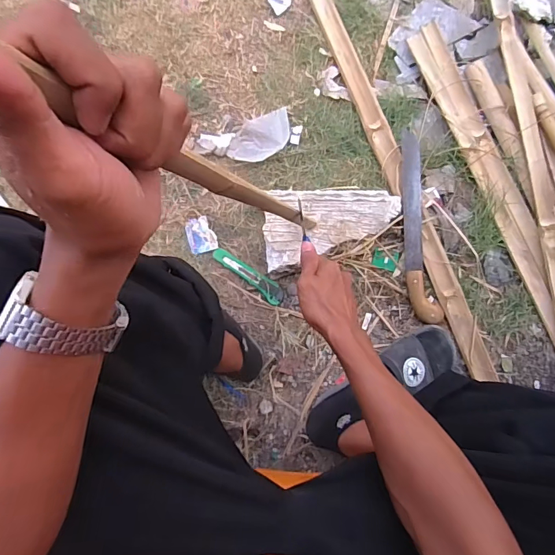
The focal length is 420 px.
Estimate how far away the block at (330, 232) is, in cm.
68.8
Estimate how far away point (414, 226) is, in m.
0.686
